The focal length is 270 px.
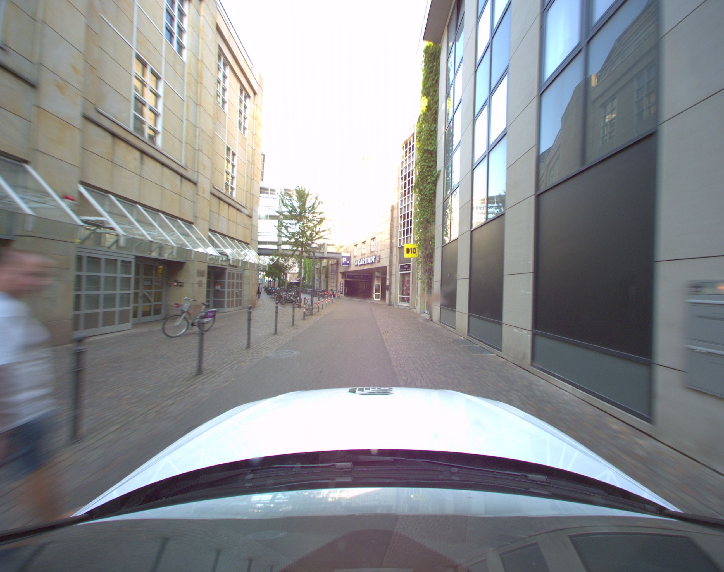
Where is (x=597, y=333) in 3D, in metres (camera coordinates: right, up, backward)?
(2.88, -0.61, -3.40)

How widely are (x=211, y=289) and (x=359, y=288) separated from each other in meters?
29.6

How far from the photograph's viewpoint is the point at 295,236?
60.6 ft

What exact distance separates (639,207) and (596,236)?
597 mm

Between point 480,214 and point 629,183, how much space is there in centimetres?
420

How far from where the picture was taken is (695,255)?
7.78 feet

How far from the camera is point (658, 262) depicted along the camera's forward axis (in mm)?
2679

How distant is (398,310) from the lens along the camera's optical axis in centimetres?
1737

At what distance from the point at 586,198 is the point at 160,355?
8098 mm

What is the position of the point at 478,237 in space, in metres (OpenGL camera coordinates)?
(2.95, 1.22, -7.16)

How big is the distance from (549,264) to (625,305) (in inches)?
57.1

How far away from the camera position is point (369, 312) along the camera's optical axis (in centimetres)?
1604

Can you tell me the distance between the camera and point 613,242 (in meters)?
3.22

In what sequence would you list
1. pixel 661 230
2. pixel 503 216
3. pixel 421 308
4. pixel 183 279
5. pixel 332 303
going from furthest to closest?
1. pixel 332 303
2. pixel 421 308
3. pixel 183 279
4. pixel 503 216
5. pixel 661 230

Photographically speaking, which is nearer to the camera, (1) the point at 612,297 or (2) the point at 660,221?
(2) the point at 660,221

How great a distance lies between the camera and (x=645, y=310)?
9.22 ft

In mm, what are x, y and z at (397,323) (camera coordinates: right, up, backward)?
(1247, -1583, -11235)

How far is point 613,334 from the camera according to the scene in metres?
3.19

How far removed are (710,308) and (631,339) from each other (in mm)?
806

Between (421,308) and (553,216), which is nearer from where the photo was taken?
(553,216)

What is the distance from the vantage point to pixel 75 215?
18.7 feet

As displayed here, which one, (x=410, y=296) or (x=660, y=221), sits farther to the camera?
(x=410, y=296)

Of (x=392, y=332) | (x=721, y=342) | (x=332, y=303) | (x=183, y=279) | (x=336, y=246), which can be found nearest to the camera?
(x=721, y=342)
